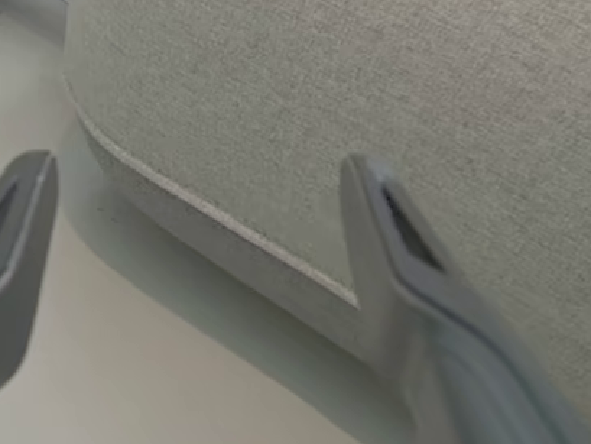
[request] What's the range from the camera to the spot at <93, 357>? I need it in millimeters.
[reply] 434 millimeters.
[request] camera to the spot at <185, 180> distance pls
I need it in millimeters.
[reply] About 378 millimeters.
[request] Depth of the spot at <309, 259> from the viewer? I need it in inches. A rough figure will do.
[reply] 15 inches from the camera.
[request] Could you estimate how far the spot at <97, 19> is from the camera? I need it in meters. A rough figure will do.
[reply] Roughly 0.35 meters.
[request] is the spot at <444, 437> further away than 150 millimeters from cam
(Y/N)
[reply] N
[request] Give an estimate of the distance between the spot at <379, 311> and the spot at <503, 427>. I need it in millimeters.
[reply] ~25 millimeters
